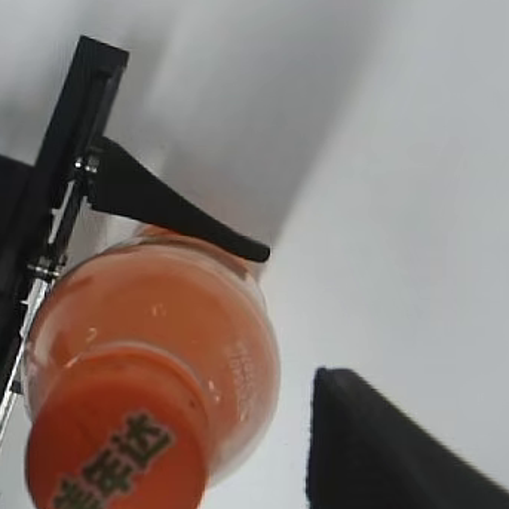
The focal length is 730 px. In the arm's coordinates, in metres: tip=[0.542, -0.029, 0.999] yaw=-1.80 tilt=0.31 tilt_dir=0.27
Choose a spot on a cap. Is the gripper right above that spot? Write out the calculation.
Cap: pixel (117, 466)
Where the gripper would land: (141, 428)
Offset right in the picture: about -0.002 m
Offset up in the picture: about -0.003 m
Picture right, in the arm's axes = (cos(yaw), sin(yaw)) = (cos(-1.80), sin(-1.80)) = (-0.227, -0.974)
Picture up, in the arm's axes = (-sin(yaw), cos(yaw)) = (0.974, -0.227)
Move = offset right * picture right + offset up * picture up = -0.002 * (-0.227, -0.974) + (-0.003) * (0.974, -0.227) = (-0.002, 0.003) m
New position = tip + move = (0.542, -0.029) + (-0.002, 0.003) = (0.540, -0.026) m
Length of the move = sqrt((-0.002)^2 + 0.003^2) = 0.004 m
Lined up (within 0.02 m)? 0.004 < 0.02, so yes
